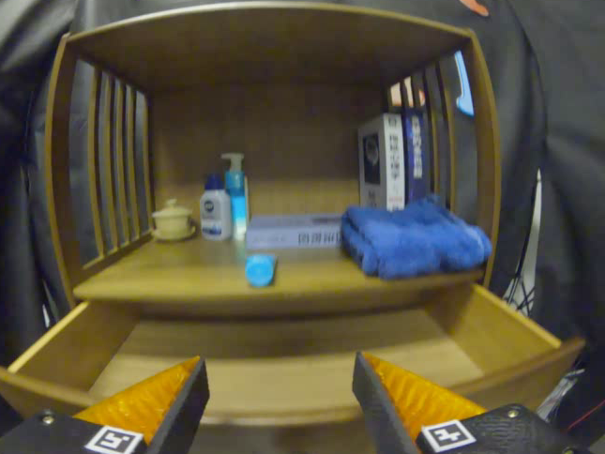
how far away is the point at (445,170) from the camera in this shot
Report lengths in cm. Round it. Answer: The point at (445,170) sits 45 centimeters from the camera.
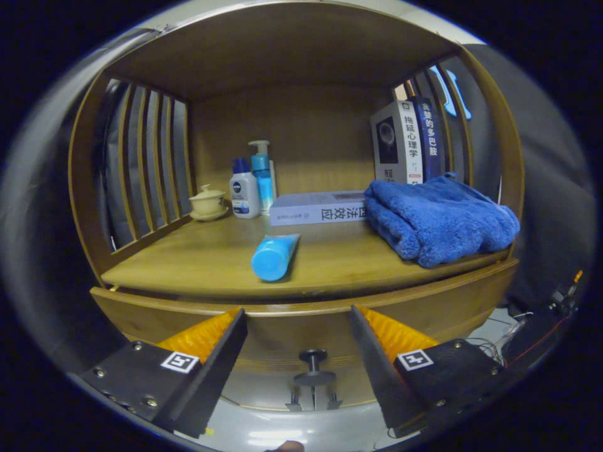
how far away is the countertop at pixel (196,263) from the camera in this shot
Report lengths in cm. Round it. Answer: The countertop at pixel (196,263) sits 21 centimeters from the camera.
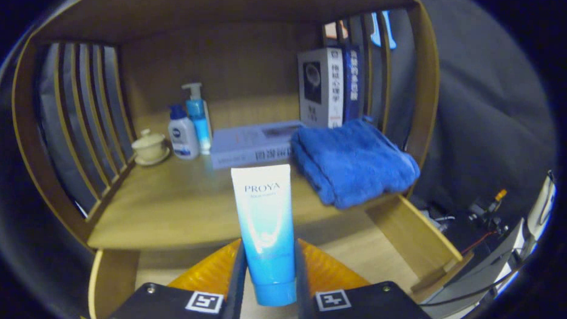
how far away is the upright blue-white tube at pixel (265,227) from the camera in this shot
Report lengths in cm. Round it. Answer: The upright blue-white tube at pixel (265,227) sits 12 centimeters from the camera.
